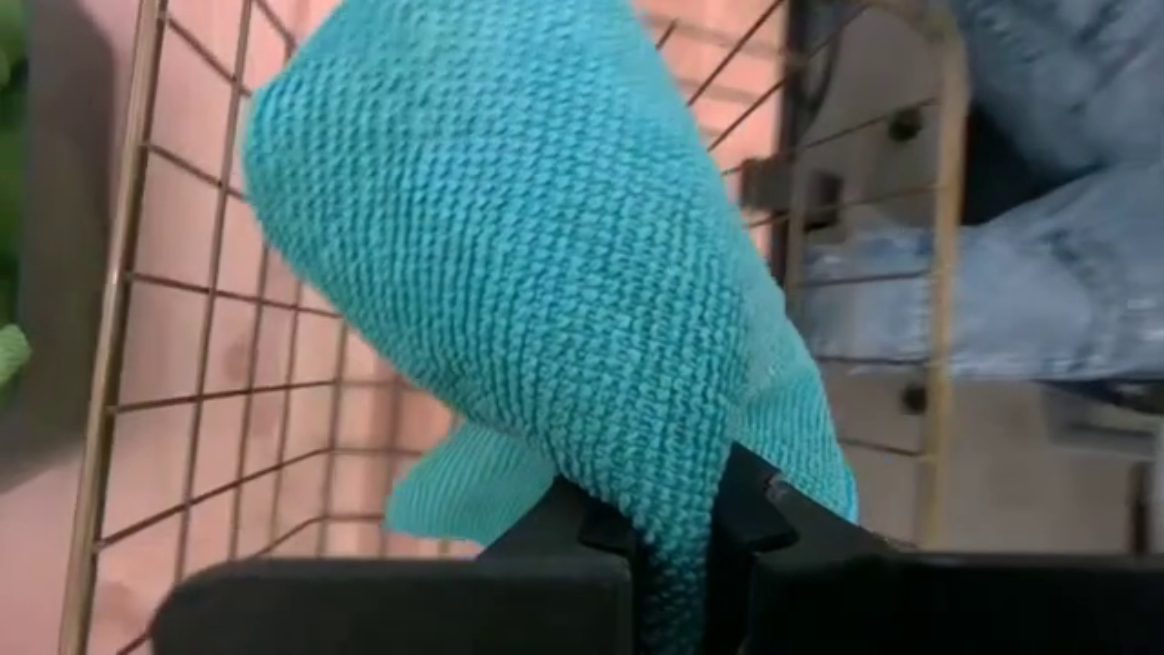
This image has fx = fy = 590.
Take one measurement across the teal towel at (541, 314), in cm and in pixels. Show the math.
Physical size ≈ 5.3 cm
Edge pixels: (409, 378), (741, 220)
Size in pixels = √((741 − 409)² + (378 − 220)²) = 368 px
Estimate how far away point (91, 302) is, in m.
0.224
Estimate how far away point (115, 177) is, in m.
0.227
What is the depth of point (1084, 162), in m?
0.535
